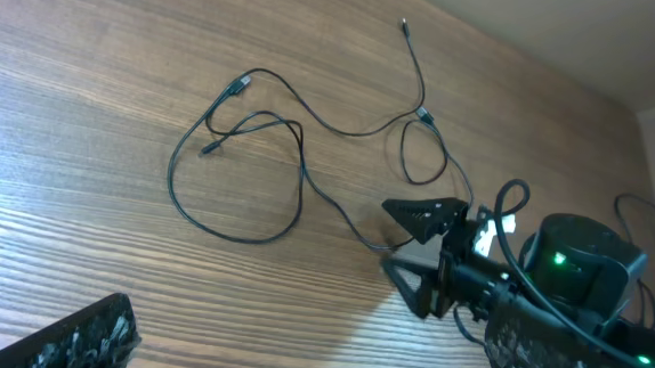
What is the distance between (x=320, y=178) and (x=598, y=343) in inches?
12.33

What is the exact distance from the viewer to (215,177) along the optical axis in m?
0.411

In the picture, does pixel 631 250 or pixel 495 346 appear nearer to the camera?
pixel 495 346

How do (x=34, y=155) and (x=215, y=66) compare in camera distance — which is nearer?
(x=34, y=155)

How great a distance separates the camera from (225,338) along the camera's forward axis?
14.61 inches

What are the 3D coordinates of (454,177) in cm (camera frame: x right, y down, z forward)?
(19.8, -1.1, 58.2)

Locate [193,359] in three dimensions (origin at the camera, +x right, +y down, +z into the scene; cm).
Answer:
(-13.1, 17.1, 35.3)

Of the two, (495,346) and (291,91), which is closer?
(495,346)

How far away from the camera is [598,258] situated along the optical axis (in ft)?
0.901

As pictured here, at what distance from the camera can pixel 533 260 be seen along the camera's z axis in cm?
31.0

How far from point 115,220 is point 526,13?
2.461ft

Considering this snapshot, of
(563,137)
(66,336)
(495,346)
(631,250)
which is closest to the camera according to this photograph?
(66,336)

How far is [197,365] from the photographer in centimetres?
35.4

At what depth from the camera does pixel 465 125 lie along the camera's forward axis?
24.62 inches

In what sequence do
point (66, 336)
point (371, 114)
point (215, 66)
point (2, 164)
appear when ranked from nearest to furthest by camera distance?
point (66, 336), point (2, 164), point (215, 66), point (371, 114)

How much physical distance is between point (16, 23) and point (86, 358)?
435mm

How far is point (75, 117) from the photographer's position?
36.1cm

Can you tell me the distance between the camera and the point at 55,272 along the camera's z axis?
32.1cm

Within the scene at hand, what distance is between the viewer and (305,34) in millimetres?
522

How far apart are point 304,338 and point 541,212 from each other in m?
0.489

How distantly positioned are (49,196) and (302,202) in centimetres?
25.8

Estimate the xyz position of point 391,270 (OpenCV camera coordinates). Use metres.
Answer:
(0.080, 0.108, 0.462)

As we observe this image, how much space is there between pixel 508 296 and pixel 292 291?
0.219 metres
